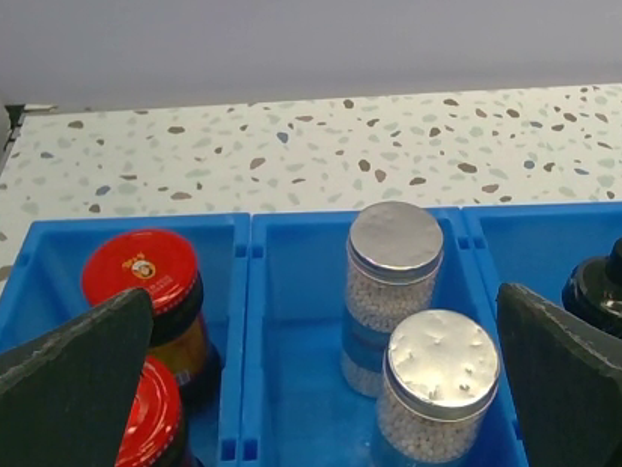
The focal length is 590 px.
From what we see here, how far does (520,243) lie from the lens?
436mm

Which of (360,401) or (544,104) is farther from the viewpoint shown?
(544,104)

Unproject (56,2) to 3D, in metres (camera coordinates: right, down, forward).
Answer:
(-0.277, -0.253, 0.645)

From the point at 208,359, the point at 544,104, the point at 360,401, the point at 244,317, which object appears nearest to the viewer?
the point at 244,317

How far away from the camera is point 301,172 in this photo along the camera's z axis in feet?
2.063

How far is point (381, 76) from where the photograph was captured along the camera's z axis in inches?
29.22

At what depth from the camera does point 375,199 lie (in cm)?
59.7

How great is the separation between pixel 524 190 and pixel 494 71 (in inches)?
8.76

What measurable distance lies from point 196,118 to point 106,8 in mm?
154

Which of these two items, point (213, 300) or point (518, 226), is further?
point (213, 300)

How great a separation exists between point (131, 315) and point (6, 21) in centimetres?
64.8

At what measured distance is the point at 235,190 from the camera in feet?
2.003

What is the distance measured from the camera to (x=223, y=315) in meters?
0.469

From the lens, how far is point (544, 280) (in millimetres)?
465

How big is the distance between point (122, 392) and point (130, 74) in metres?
0.651

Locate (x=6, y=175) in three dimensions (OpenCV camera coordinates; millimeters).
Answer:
(-315, -61, 630)

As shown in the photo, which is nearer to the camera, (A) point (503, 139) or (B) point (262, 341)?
(B) point (262, 341)

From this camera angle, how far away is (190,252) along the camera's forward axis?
369mm

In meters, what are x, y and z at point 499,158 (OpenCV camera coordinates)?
(0.211, -0.083, 0.639)

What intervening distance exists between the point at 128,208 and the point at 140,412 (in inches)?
13.14

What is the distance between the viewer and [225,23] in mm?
676

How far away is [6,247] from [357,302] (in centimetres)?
36.1

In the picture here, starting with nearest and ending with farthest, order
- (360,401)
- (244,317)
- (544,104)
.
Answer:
(244,317), (360,401), (544,104)
